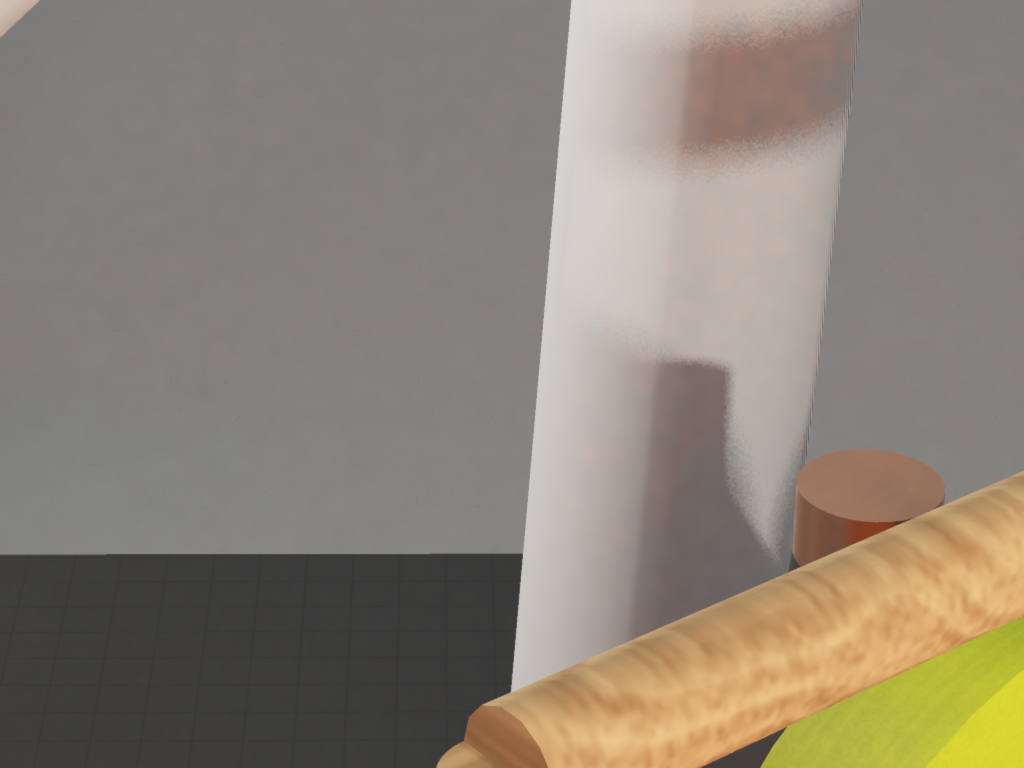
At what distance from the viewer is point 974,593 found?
1.425 ft

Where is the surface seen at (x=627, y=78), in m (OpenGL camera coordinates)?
(0.027, 0.071, -0.728)

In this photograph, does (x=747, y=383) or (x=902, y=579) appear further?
(x=747, y=383)

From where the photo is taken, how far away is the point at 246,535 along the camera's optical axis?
2.75 meters

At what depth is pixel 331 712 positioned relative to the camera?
3.664 feet

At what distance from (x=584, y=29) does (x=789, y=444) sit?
11.6 cm

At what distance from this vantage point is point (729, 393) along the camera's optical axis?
2.472 feet

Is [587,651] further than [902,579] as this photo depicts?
Yes

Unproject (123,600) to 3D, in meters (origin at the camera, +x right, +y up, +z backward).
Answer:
(-0.146, -0.081, -1.182)

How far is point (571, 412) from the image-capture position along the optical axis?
768 mm

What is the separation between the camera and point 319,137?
3529 millimetres

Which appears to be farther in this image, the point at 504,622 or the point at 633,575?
the point at 504,622

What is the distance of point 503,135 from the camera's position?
3540mm

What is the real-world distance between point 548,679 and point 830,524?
0.23 metres

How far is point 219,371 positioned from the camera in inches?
119.06

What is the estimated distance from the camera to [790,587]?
1.389ft

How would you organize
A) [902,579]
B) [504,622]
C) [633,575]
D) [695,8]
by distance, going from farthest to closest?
[504,622] → [633,575] → [695,8] → [902,579]

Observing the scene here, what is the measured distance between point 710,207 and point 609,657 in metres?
0.34

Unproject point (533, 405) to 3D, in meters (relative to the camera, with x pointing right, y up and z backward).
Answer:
(0.020, -0.020, -2.969)

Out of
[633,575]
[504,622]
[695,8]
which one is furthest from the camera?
[504,622]

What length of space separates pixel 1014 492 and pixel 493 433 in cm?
247.4

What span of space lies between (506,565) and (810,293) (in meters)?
0.47

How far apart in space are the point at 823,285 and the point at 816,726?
30.7cm
